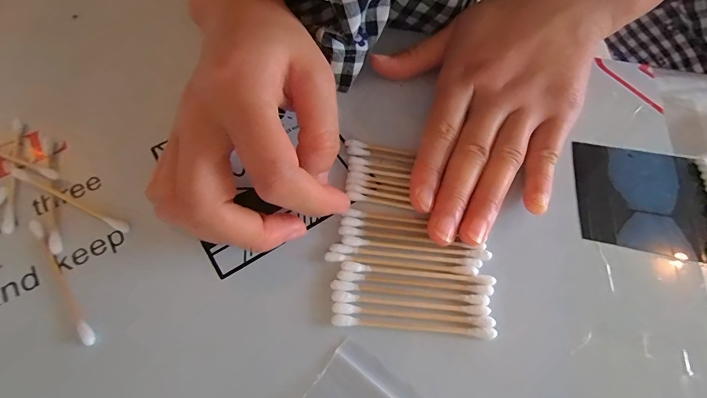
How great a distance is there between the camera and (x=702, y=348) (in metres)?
0.156

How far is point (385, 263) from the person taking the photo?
0.166 meters

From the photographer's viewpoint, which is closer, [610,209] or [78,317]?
[78,317]

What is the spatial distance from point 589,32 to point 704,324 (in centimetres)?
15.4

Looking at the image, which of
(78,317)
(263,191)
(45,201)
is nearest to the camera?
(263,191)

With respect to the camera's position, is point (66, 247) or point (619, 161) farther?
point (619, 161)

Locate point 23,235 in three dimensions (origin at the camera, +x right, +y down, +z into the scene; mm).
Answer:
(-161, 18, 171)

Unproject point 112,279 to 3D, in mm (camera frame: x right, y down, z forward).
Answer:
(-112, 37, 162)

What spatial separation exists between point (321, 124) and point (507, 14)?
123 mm

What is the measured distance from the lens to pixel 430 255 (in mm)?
169

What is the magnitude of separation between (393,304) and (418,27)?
18.4 cm

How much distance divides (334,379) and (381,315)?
0.033 meters

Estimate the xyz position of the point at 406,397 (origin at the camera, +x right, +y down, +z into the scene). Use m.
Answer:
(0.022, 0.081, 0.144)

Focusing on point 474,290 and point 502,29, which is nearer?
point 474,290

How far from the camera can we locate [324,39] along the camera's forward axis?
0.192m

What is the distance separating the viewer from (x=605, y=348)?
6.11 inches

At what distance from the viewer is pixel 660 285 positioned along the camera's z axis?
169 mm

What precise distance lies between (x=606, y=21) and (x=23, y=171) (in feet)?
1.046

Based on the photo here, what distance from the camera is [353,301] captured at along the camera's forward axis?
158 mm

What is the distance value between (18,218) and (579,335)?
0.274 metres

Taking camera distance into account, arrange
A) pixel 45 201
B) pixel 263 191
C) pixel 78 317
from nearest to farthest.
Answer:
1. pixel 263 191
2. pixel 78 317
3. pixel 45 201

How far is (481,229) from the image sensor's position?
0.163m

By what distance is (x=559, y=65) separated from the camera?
0.188m
